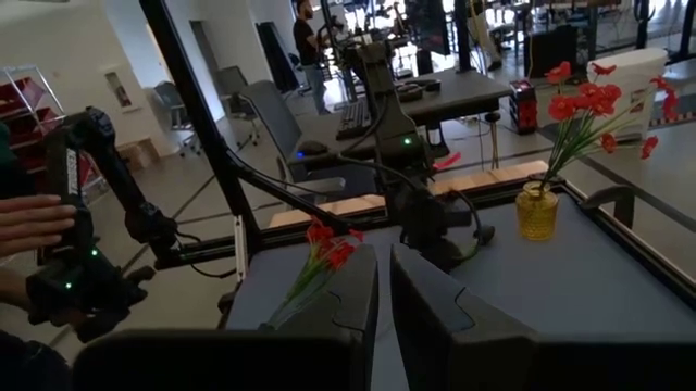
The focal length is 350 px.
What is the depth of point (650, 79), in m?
2.386
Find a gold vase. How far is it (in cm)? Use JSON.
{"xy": [537, 201], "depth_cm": 64.7}
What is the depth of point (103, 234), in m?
3.336
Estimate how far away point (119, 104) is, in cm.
473.0
